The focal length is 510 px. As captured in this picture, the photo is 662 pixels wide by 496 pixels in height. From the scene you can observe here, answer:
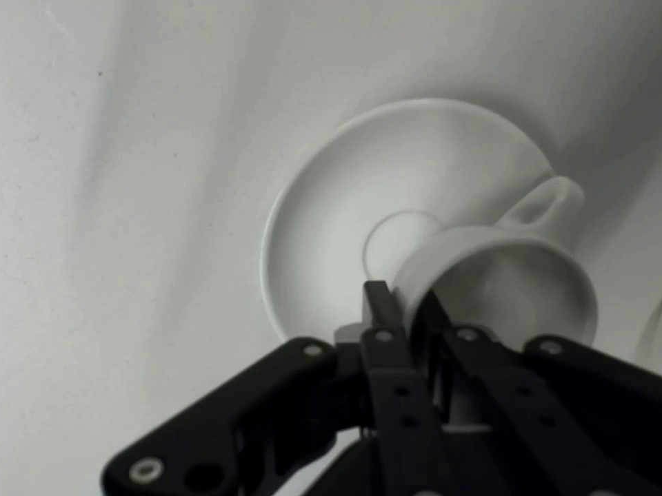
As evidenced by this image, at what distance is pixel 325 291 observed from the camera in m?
0.20

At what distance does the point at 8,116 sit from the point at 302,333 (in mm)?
132

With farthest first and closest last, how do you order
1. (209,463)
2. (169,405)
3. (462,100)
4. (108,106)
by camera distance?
(169,405)
(462,100)
(108,106)
(209,463)

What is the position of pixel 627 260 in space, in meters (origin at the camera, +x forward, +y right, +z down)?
(0.230, 0.131, 0.006)

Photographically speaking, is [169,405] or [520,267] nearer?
[520,267]

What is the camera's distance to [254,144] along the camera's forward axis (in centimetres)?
18.6

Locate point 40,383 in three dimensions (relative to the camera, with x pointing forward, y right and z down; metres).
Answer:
(0.203, -0.120, 0.056)

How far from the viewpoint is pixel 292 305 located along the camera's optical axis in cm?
20.1

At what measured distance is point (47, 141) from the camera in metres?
0.17

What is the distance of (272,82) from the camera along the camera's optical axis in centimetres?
18.0

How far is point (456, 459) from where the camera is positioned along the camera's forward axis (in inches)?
3.42

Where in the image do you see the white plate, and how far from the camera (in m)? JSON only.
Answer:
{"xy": [326, 220], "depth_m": 0.196}

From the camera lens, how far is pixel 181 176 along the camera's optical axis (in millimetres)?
185

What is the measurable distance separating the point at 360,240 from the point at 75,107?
11.4 centimetres

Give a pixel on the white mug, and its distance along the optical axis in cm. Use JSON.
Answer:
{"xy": [519, 293], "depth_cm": 19.9}

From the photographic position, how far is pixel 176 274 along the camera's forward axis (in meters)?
0.20

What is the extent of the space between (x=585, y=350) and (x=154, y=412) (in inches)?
6.80

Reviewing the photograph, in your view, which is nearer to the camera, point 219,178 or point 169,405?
point 219,178

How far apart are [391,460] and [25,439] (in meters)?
0.20
